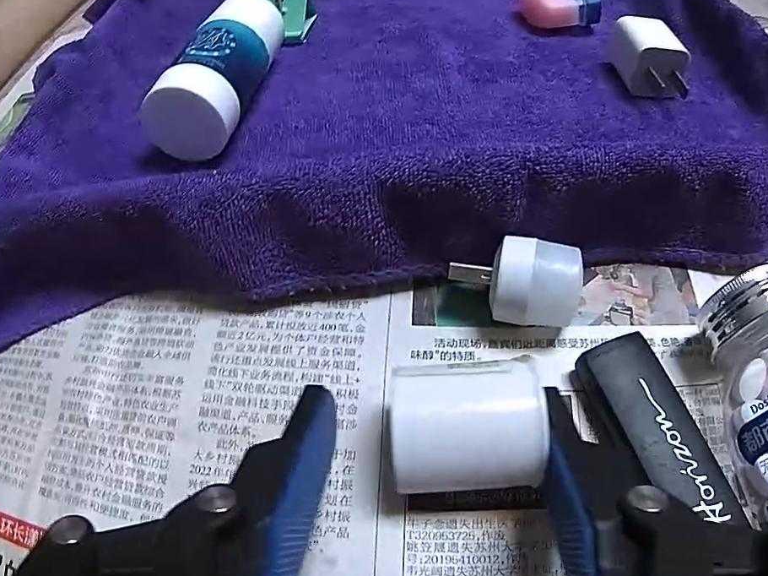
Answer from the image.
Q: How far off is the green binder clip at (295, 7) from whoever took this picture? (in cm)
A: 21.8cm.
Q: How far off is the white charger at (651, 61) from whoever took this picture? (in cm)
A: 18.6cm.
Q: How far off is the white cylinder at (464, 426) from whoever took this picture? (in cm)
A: 9.8cm.
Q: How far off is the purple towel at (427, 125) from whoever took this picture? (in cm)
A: 18.4cm.
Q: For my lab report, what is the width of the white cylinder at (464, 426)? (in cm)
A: 3.2cm.
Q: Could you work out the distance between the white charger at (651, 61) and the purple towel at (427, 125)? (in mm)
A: 97mm.
